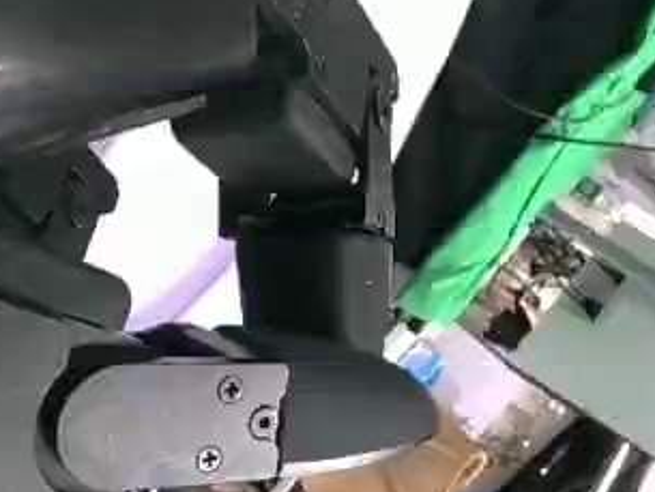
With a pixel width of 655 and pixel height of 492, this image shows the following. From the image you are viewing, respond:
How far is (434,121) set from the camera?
38.05 inches

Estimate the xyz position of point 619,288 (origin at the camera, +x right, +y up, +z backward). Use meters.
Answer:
(0.532, -0.081, -1.584)

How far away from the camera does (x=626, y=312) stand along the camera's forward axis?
1545 millimetres

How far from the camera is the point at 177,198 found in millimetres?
400

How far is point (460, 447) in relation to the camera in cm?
152.5

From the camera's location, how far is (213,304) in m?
0.472

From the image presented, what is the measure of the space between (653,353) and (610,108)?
630mm

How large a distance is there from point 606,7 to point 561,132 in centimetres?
13.7

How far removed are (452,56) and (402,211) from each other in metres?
0.212

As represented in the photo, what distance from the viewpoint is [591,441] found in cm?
617.6

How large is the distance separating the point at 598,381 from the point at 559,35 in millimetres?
755

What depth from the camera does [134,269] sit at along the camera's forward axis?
15.96 inches

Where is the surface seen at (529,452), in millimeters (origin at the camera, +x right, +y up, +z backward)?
(1604, -1656, -6780)

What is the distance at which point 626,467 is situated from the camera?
5581mm

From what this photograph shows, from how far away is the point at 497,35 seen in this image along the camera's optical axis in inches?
34.64

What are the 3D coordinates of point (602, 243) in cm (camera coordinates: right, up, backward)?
(50.7, 0.2, -160.7)
